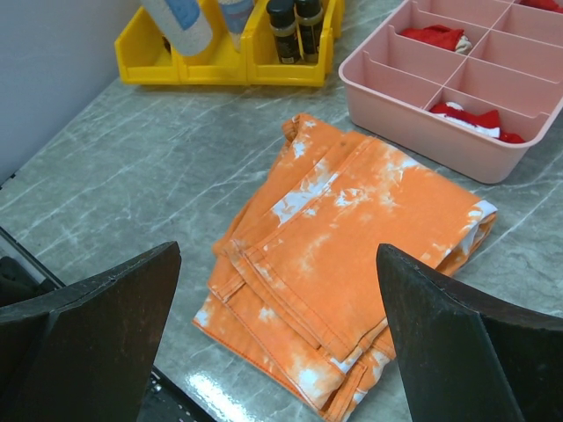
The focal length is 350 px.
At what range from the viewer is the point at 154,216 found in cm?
48.0

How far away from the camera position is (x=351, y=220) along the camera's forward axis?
1.258ft

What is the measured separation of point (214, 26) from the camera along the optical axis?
2.067 ft

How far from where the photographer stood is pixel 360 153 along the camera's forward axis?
1.347 feet

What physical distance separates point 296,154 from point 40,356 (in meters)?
0.37

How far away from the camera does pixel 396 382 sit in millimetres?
326

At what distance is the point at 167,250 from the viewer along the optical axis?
13.7 cm

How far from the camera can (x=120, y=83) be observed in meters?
0.65

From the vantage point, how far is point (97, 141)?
22.91 inches

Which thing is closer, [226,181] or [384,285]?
[384,285]

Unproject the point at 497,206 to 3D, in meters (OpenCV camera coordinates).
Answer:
(0.239, -0.004, 0.392)

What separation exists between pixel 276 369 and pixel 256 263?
0.11m

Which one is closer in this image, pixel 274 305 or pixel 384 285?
pixel 384 285

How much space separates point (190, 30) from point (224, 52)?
203 mm

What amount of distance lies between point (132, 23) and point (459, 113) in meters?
0.56

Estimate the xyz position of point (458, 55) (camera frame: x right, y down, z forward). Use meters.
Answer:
(0.212, -0.191, 0.426)

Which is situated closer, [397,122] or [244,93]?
[397,122]

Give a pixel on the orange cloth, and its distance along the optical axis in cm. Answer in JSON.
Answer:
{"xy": [352, 237], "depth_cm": 37.3}
